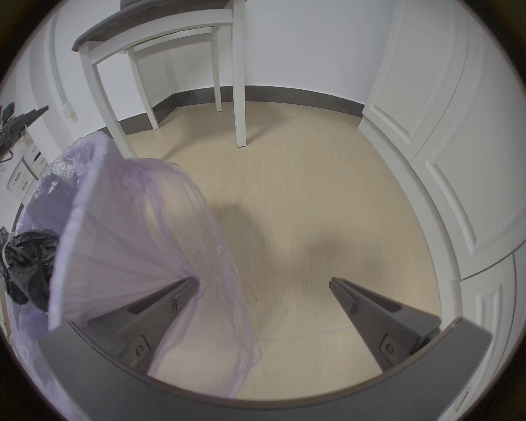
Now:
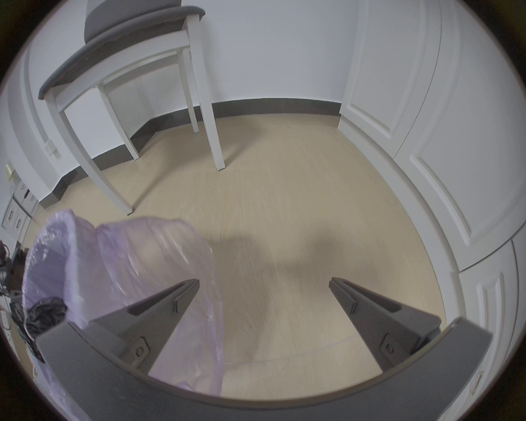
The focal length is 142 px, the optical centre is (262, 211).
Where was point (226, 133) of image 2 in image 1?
[249, 115]
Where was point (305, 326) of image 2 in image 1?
[311, 307]
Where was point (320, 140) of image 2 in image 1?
[341, 136]
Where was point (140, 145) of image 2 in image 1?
[161, 117]
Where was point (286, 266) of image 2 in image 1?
[298, 243]
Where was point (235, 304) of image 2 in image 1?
[243, 275]
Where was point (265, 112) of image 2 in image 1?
[289, 102]
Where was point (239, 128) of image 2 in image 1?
[262, 112]
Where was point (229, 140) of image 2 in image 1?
[252, 121]
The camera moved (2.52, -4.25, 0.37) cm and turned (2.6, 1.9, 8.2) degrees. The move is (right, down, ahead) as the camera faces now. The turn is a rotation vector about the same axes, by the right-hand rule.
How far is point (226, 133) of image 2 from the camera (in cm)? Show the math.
Same point in image 1: (249, 115)
Lens distortion: too large to triangulate
Depth by eye ≈ 58.8 cm
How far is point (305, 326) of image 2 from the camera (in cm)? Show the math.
Same point in image 1: (311, 307)
Lens distortion: too large to triangulate
Depth by eye ≈ 20.6 cm
